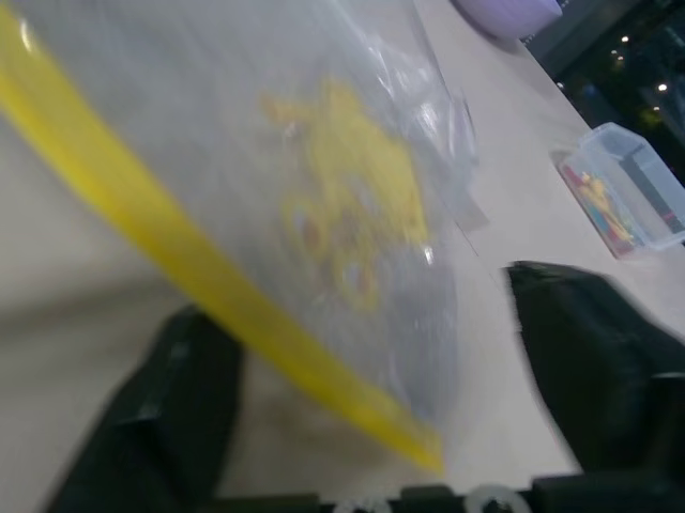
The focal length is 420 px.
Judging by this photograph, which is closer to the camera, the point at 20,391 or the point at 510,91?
the point at 20,391

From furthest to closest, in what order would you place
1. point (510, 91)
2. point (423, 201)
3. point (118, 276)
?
1. point (510, 91)
2. point (423, 201)
3. point (118, 276)

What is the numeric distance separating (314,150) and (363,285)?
0.176ft

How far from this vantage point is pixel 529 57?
491 mm

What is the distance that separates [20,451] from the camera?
0.224ft

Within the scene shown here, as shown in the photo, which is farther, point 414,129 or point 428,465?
point 414,129

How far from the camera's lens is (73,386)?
7.6 centimetres

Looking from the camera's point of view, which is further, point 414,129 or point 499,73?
point 499,73

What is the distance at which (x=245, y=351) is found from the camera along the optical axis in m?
0.087

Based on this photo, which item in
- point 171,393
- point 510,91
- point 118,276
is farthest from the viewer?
point 510,91

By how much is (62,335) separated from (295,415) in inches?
2.00

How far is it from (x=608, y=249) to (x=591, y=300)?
0.307 m

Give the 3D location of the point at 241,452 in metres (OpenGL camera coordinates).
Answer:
(-0.020, -0.041, -0.088)

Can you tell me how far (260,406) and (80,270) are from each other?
47 millimetres

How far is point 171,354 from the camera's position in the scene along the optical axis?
7.0cm

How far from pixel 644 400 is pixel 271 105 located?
0.440 feet

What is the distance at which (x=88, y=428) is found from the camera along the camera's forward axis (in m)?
0.075

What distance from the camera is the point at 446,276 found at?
0.536ft

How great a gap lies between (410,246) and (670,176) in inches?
14.21

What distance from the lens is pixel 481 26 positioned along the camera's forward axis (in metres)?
0.403

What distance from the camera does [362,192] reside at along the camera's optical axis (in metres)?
0.157

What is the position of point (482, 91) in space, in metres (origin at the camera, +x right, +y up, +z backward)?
(0.111, 0.125, -0.319)

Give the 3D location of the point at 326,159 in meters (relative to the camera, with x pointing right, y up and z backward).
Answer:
(-0.003, 0.035, -0.154)
